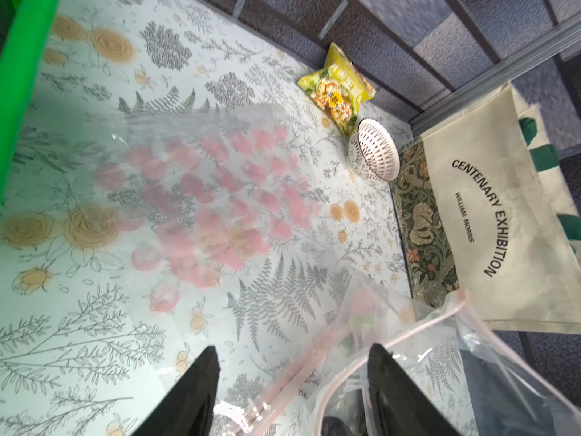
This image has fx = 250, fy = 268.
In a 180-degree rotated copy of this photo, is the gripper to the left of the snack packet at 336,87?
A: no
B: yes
A
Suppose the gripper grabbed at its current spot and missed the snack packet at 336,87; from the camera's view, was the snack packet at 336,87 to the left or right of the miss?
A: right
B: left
A
